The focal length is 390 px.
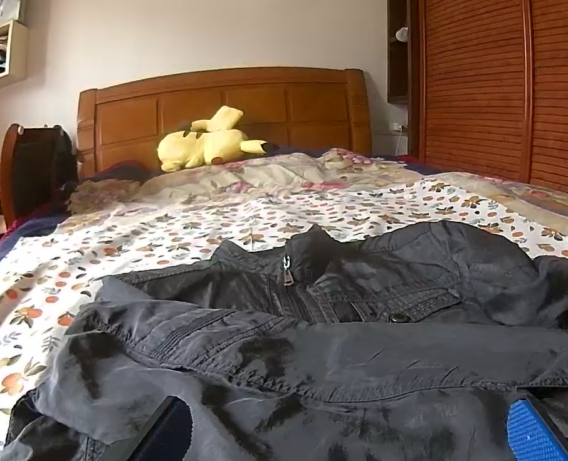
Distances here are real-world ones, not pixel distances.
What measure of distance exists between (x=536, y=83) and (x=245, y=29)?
1.463 m

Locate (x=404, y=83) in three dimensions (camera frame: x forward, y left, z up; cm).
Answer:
(195.4, -62.1, 83.0)

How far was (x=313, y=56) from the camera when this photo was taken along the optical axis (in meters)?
1.962

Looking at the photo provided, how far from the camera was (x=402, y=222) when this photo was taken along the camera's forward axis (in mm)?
755

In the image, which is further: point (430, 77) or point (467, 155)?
point (430, 77)

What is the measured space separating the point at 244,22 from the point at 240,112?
1.943ft

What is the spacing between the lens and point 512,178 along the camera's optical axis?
3.635ft

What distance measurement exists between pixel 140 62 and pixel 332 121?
3.486ft

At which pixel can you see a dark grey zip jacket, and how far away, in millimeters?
(353,358), 270 millimeters

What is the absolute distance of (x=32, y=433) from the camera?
204mm

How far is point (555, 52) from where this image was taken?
83.6 centimetres

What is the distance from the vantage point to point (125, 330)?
0.339 m

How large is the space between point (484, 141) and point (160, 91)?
4.872ft

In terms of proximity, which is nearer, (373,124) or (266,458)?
(266,458)

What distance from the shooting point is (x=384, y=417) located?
0.211 metres

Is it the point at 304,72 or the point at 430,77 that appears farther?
the point at 304,72

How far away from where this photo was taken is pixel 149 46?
1.778 metres

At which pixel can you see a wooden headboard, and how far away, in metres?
(269,101), 1.882 metres

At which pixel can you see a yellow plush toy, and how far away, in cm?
(209, 142), 166.5 cm

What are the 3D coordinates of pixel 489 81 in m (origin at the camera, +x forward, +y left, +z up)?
(1.165, -0.696, 0.564)
